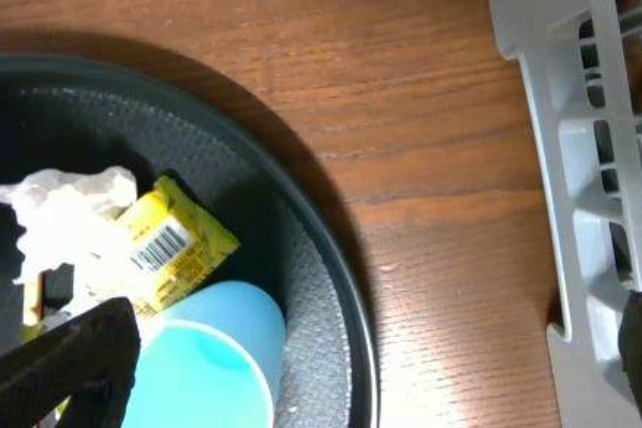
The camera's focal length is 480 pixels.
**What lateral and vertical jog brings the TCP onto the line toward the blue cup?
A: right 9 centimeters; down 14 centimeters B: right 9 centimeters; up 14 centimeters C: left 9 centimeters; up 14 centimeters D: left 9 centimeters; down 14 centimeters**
D: left 9 centimeters; down 14 centimeters

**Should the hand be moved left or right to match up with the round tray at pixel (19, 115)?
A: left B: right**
A: left

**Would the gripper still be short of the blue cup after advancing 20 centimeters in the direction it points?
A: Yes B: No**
B: No

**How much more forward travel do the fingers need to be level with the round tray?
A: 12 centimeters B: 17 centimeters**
B: 17 centimeters

